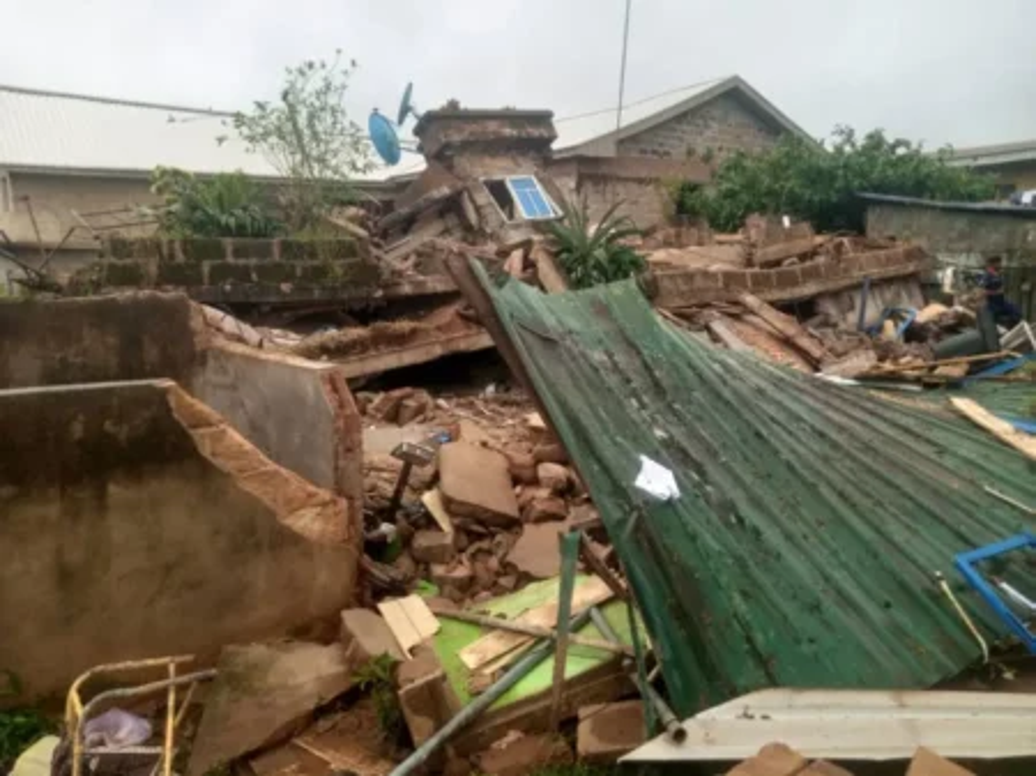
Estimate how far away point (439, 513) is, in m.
5.432
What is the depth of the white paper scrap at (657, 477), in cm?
355.5
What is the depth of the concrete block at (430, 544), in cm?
514.1
